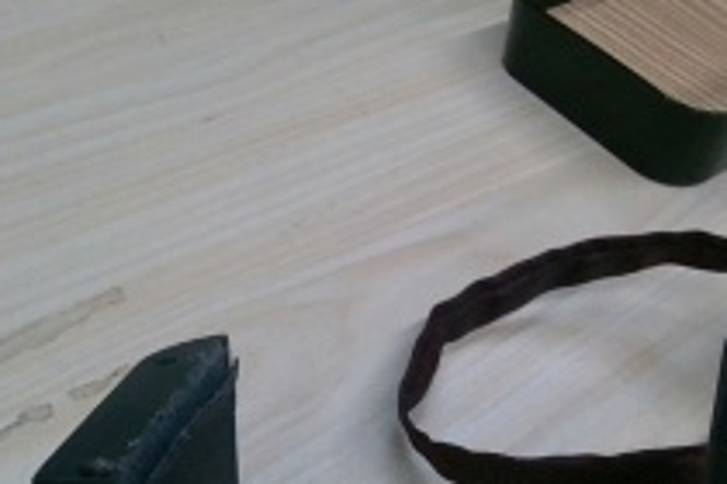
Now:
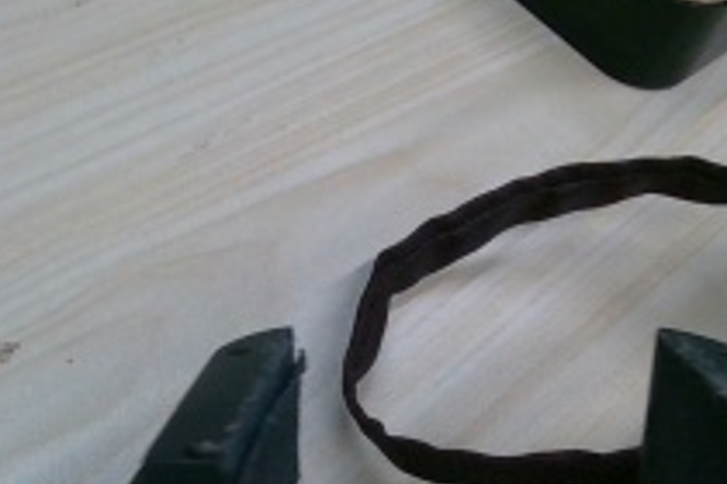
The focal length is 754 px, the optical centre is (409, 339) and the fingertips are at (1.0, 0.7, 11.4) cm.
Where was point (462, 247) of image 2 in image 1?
[504, 305]
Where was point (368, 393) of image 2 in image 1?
[422, 419]
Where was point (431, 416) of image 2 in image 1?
[474, 439]
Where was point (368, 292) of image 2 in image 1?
[423, 336]
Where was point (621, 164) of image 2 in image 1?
[638, 237]
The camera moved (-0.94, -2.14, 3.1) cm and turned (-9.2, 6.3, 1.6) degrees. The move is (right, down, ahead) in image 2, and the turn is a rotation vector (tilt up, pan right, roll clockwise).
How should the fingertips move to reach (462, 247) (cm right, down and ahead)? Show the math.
Match in image 1: (504, 305)
Lens distortion: small
Without the rotation = (504, 305) rotated by (9.2, -6.3, -1.6) degrees = (419, 181)
Disparity in y = 181 - 247 = -66 px
Pixels from centre = 181 - 339 = -158 px
Depth = (focal length * move down - pixels from centre * move ahead) / disparity = (754 * (-2.14) - (-158) * 3.1) / (-66) = (-1613.56 - (-489.8)) / (-66) = -1123.76 / (-66) = 17.0 cm
Right of the camera = (x - centre x) * depth / focal length = (462 - 409) * 17.0 / 754 = 1.2 cm
Down from the camera = (y - centre y) * depth / focal length = (247 - 339) * 17.0 / 754 = -2.1 cm
Offset = (right, down, depth) - fingertips = (1.2, -2.1, 17.0) - (1.0, 0.7, 11.4) = (0.2, -2.8, 5.6) cm
Is that point where the fingertips would close? no
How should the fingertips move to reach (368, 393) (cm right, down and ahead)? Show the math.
Match in image 1: (422, 419)
Lens distortion: small
Without the rotation = (422, 419) rotated by (9.2, -6.3, -1.6) degrees = (339, 298)
Disparity in y = 298 - 393 = -95 px
Pixels from centre = 298 - 339 = -41 px
Depth = (focal length * move down - pixels from centre * move ahead) / disparity = (754 * (-2.14) - (-41) * 3.1) / (-95) = (-1613.56 - (-127.1)) / (-95) = -1486.46 / (-95) = 15.6 cm
Right of the camera = (x - centre x) * depth / focal length = (368 - 409) * 15.6 / 754 = -0.8 cm
Down from the camera = (y - centre y) * depth / focal length = (393 - 339) * 15.6 / 754 = 1.1 cm
Offset = (right, down, depth) - fingertips = (-0.8, 1.1, 15.6) - (1.0, 0.7, 11.4) = (-1.8, 0.4, 4.2) cm
Is that point where the fingertips would close? no
